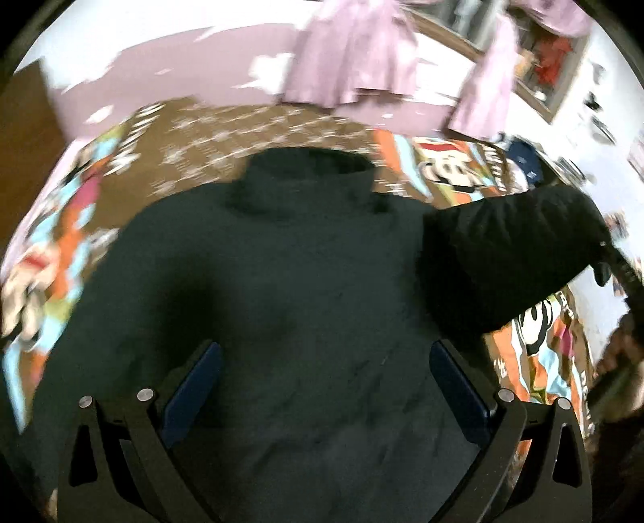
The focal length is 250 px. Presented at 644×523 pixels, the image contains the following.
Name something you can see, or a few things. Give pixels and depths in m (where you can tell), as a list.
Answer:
- dark sweater (282, 282): 0.264 m
- bedspread (73, 225)
- bed (242, 129): 0.550 m

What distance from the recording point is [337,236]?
31.3 centimetres

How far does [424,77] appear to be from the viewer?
2.367 feet

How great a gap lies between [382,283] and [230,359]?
198 mm

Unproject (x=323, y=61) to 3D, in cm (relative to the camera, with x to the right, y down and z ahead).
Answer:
(-0.1, -68.8, 60.0)

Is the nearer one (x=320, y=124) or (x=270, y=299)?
(x=270, y=299)

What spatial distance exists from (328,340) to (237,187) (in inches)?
8.98

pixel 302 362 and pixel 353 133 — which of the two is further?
pixel 353 133

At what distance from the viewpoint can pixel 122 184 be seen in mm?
360

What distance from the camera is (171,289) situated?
226 mm

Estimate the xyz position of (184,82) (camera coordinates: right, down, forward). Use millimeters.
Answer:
(-486, -658, 576)

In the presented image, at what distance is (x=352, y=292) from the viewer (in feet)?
0.934

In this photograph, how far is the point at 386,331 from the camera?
0.904 feet

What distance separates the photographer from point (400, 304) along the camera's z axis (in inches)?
11.75

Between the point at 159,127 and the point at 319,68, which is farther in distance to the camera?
the point at 319,68

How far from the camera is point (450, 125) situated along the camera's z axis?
2.911 feet

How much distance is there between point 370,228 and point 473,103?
1.005 metres

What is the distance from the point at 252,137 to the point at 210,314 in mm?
506
